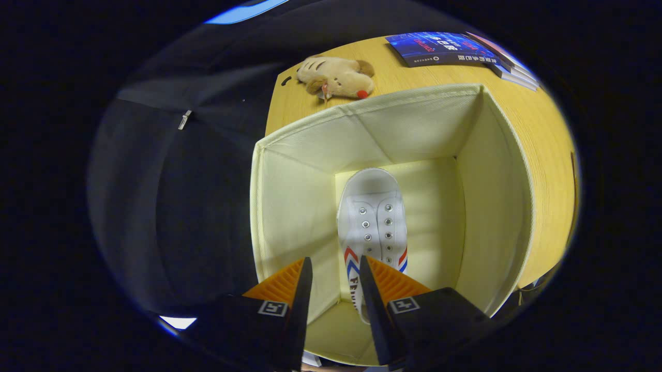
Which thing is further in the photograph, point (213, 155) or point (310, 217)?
point (213, 155)

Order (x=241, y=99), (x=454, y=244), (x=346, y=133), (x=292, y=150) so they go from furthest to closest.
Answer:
(x=241, y=99), (x=454, y=244), (x=292, y=150), (x=346, y=133)

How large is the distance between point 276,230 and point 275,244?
15mm

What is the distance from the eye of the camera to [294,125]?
114mm

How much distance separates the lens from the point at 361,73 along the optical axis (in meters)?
0.264

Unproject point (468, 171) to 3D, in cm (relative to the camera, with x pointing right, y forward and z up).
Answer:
(15.2, 15.1, 2.8)

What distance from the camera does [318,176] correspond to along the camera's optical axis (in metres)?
0.219

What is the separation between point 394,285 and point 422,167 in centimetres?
18.8

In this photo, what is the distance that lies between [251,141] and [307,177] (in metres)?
0.721

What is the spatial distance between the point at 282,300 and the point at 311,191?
0.480 ft

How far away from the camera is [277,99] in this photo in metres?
0.446

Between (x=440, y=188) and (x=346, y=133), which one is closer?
(x=346, y=133)

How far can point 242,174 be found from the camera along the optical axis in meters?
0.695

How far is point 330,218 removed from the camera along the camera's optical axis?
237mm

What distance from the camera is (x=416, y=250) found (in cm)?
21.3

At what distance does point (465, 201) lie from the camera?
173 mm

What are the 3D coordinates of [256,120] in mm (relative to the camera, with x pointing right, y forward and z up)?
(-413, 734, 427)
